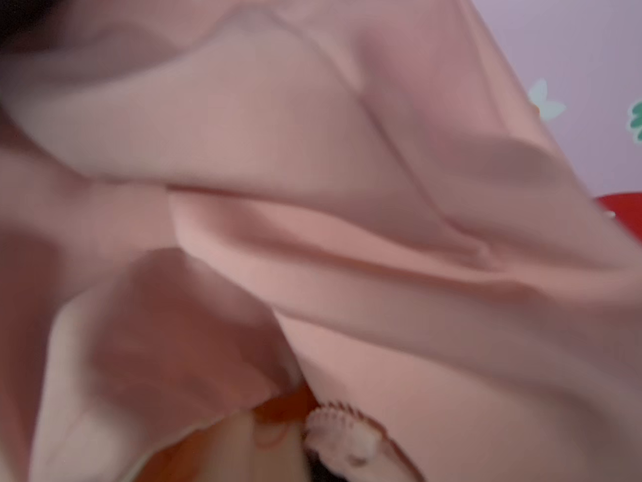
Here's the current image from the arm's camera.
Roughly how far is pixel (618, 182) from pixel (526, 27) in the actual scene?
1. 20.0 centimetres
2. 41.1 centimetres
1
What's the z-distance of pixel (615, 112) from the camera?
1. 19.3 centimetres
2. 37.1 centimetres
2
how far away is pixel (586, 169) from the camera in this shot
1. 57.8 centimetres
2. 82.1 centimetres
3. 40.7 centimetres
3
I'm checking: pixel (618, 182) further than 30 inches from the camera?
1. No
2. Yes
1
